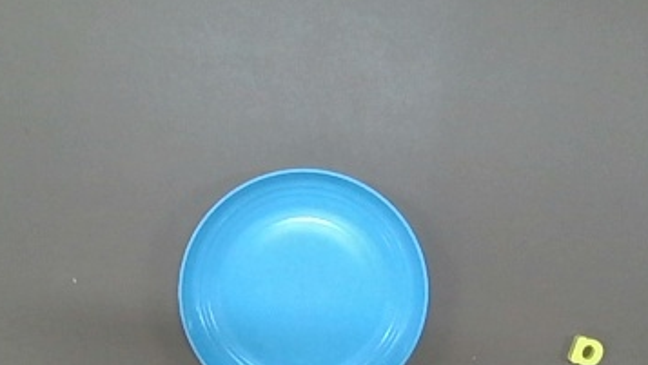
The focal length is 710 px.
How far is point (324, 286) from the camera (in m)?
0.574
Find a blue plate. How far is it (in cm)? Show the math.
Location: (304, 269)
Endpoints: (178, 291), (427, 291)
Size in the image = 427 - 178 = 249 px
Physical size ≈ 19.7 cm
Depth = focal length * physical size / size in the image = 710 * 19.7 / 249 = 56.2 cm
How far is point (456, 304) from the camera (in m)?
0.583
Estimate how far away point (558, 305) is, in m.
0.584
